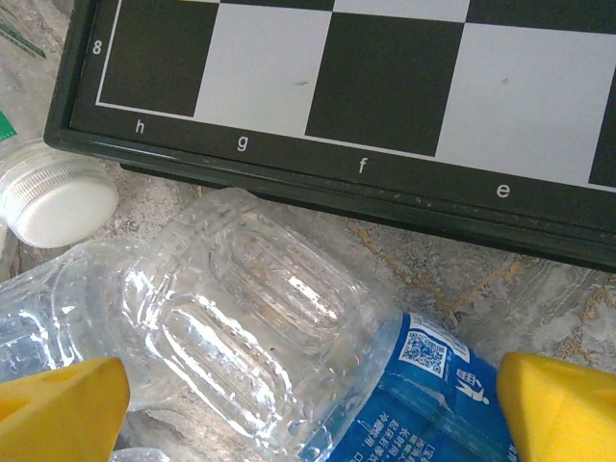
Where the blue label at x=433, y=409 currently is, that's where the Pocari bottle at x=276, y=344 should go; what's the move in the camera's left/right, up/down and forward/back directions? 0.037 meters to the right, 0.013 meters down, 0.009 meters back
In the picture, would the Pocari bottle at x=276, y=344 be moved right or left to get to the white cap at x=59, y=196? left
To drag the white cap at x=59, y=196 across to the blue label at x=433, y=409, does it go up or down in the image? down
